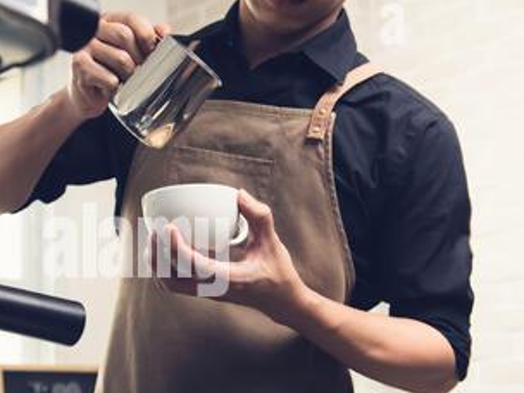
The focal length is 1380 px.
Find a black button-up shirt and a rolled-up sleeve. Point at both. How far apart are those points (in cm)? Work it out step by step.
Black button-up shirt: at (366, 168), depth: about 171.6 cm
Rolled-up sleeve: at (430, 238), depth: about 167.4 cm
Difference in the image plane: about 11.3 cm
Depth difference = 171.6 - 167.4 = 4.2 cm
Straight-line distance = sqrt(difference in the image plane^2 + depth difference^2) = sqrt(11.3^2 + 4.2^2) = 12.1 cm
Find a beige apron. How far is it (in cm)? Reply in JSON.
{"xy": [235, 357], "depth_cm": 167.2}
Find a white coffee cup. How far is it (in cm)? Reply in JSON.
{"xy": [199, 214], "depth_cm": 146.2}
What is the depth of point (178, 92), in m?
1.59
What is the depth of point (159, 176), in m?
1.79
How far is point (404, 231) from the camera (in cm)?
168.7
